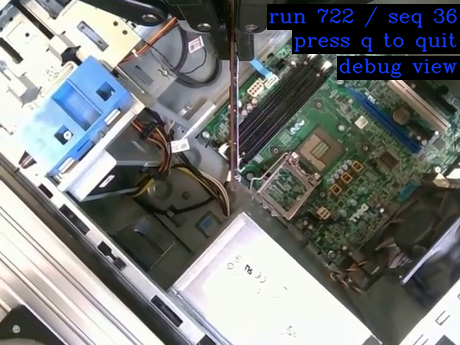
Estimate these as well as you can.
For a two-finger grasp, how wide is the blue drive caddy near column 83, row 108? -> approximately 1.8 inches
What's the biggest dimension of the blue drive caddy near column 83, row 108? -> approximately 3.2 inches
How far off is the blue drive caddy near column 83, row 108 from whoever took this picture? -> approximately 9.1 inches
